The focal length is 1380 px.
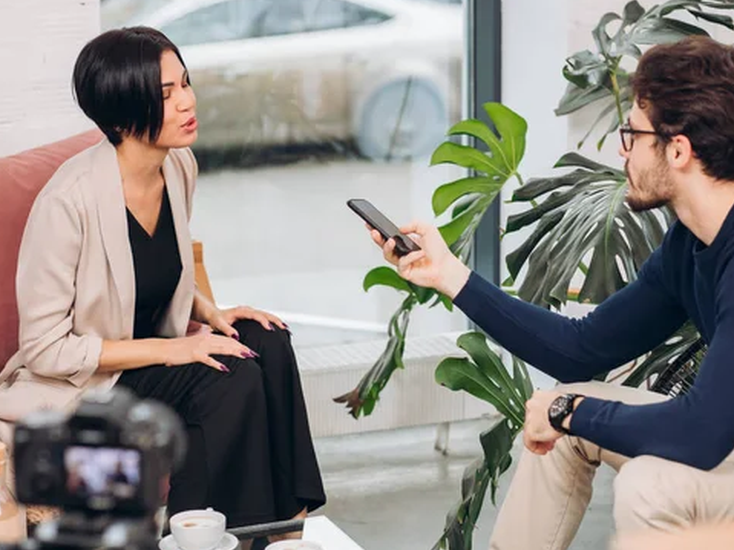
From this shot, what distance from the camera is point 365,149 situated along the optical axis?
12.9 ft

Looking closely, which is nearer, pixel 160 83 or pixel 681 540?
pixel 681 540

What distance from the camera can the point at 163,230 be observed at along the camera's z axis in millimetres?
2764

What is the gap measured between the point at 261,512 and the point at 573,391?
66cm

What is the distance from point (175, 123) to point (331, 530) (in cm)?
89

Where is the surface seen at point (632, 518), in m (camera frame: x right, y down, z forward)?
(0.39, 0.36, 2.02)

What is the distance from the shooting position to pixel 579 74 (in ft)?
9.97

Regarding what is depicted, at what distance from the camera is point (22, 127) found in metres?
3.22

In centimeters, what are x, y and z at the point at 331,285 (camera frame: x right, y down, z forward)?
(-10, 3, 393)

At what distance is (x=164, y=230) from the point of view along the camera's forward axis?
2.77 metres

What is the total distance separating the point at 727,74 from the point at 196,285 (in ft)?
4.54

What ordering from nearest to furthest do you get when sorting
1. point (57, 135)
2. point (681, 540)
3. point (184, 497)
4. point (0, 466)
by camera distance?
point (681, 540) < point (0, 466) < point (184, 497) < point (57, 135)

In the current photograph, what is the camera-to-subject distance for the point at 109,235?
103 inches

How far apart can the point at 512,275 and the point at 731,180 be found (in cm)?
75

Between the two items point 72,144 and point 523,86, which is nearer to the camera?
point 72,144

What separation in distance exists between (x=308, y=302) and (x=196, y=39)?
2.63 feet

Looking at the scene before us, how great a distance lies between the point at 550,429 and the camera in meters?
2.12

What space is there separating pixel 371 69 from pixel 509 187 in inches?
20.0

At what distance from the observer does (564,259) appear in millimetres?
2601

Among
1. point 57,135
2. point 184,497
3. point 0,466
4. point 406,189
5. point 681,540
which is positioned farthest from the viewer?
point 406,189

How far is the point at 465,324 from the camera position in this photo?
160 inches

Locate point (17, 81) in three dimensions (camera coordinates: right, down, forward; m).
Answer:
(-0.81, -0.45, 3.20)

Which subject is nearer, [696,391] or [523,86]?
[696,391]
